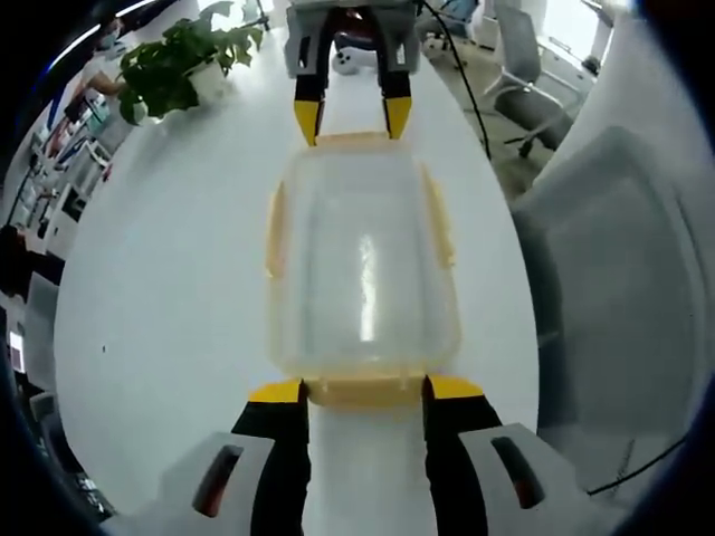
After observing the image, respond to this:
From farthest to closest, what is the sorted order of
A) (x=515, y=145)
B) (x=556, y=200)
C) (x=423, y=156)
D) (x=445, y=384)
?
(x=515, y=145) → (x=423, y=156) → (x=556, y=200) → (x=445, y=384)

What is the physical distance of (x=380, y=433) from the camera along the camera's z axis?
157mm

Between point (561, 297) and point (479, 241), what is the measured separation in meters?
0.11

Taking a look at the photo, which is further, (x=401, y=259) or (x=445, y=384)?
(x=401, y=259)

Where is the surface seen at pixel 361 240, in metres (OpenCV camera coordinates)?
(-0.002, -0.025, 0.210)

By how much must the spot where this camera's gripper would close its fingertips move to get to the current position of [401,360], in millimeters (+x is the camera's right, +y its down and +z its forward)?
(31, 19, 43)

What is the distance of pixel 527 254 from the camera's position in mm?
217

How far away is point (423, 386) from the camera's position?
0.318ft

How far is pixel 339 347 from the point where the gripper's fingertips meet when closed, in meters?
0.05

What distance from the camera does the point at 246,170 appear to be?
0.27 m

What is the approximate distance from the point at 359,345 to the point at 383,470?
116 millimetres

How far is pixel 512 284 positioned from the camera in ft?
0.64

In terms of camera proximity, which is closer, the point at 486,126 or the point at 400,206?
the point at 400,206

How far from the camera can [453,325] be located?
0.18 meters

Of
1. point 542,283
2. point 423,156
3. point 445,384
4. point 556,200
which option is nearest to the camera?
point 445,384

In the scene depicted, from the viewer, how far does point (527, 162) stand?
1180mm

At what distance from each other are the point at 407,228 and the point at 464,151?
0.15 m

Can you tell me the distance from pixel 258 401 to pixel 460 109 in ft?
1.42

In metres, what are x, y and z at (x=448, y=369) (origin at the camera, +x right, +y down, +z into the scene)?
(0.070, 0.083, 0.174)

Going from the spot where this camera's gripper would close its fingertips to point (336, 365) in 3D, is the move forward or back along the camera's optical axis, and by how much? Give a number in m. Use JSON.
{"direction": "forward", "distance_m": 0.042}

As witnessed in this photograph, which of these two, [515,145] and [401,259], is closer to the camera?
[401,259]

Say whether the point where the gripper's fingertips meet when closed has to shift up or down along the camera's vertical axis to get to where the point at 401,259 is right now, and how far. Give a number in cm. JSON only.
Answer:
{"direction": "up", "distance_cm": 5.8}

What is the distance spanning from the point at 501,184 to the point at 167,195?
4.696 feet

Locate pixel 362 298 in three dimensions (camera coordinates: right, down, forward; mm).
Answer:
(-1, 24, 188)

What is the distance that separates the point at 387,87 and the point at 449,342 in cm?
21.0

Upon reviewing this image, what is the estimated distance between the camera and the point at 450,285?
19.8cm

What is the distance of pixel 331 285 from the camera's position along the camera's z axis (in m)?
0.20
